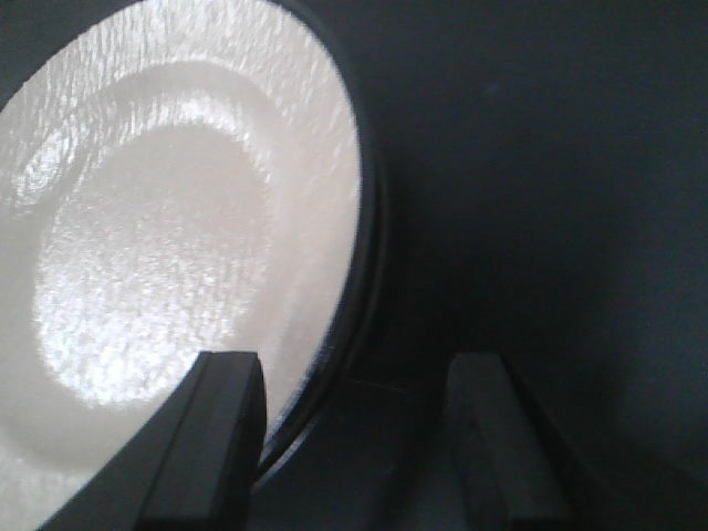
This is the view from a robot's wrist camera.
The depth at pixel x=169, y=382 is 8.0 inches.
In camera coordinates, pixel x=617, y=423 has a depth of 6.9 inches.
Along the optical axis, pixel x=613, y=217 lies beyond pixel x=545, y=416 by 4.1 inches.
